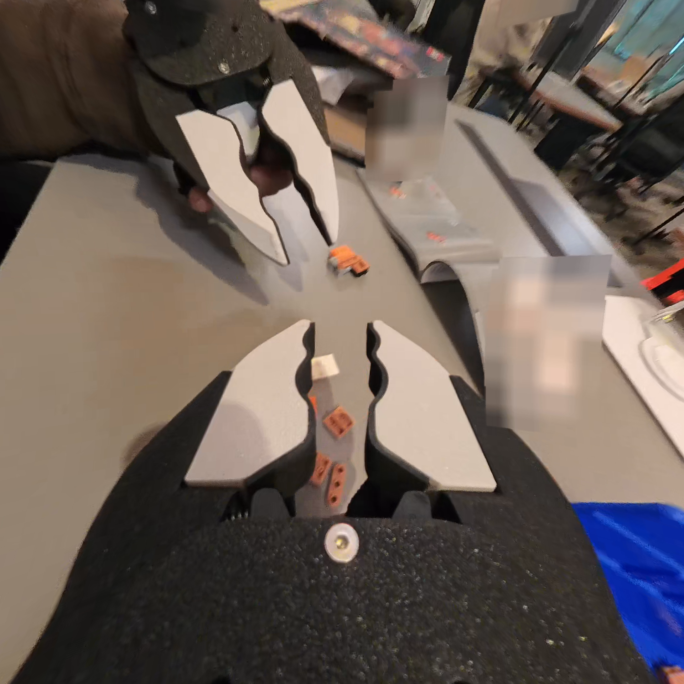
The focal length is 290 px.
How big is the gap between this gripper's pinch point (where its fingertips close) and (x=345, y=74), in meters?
0.452

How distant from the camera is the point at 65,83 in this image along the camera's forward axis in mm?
201

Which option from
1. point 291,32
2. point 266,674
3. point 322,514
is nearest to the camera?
point 266,674

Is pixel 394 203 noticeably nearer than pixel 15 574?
No

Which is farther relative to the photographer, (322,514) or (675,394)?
(675,394)

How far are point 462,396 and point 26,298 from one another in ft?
0.830

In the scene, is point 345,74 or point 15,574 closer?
point 15,574

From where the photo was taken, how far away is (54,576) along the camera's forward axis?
0.124m

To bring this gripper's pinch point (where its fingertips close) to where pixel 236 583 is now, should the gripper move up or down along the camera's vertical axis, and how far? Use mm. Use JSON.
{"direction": "down", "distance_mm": 46}

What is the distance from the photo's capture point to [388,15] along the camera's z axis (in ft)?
10.633

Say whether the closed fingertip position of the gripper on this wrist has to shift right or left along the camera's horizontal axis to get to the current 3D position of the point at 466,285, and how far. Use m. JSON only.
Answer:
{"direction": "right", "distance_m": 0.109}

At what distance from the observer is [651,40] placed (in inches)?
161.79

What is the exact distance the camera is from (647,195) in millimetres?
4049

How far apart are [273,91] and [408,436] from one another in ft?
0.654

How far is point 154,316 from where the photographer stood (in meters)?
0.196

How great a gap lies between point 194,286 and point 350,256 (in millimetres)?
137

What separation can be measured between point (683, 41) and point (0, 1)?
23.335 ft

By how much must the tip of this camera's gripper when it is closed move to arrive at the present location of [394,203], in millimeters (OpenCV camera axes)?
(66, -163, 211)

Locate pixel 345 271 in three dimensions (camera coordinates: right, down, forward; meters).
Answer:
(0.004, -0.066, 0.270)

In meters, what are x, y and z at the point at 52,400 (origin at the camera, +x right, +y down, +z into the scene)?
(-0.157, 0.032, 0.155)

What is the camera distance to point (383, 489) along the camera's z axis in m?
0.076

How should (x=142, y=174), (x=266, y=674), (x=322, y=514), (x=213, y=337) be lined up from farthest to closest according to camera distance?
(x=142, y=174)
(x=213, y=337)
(x=322, y=514)
(x=266, y=674)

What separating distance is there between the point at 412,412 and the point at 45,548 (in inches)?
6.86

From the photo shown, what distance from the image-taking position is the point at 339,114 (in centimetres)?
43.7

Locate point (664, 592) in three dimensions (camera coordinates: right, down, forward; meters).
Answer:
(0.162, 0.126, 0.144)

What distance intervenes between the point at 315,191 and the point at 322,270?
9.9 cm

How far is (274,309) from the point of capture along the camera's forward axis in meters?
0.229
